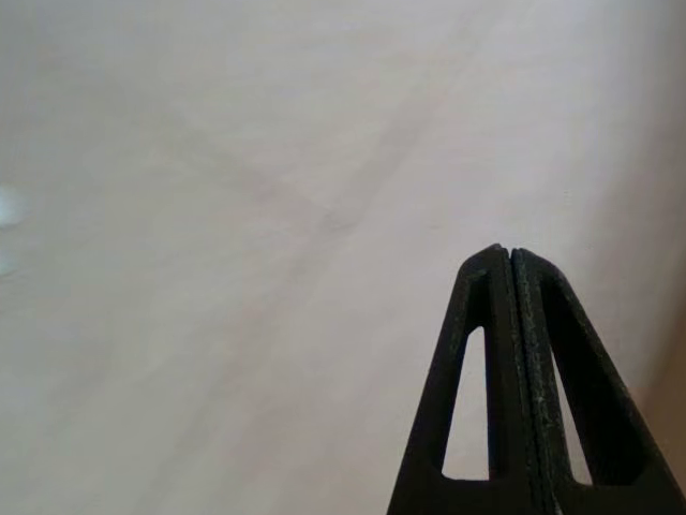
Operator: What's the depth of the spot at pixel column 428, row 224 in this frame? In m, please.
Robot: Close to 0.363 m.
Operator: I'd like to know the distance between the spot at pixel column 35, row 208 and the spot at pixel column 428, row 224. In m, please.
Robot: Looks like 0.191 m.
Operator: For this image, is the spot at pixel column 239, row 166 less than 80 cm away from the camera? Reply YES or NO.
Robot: YES
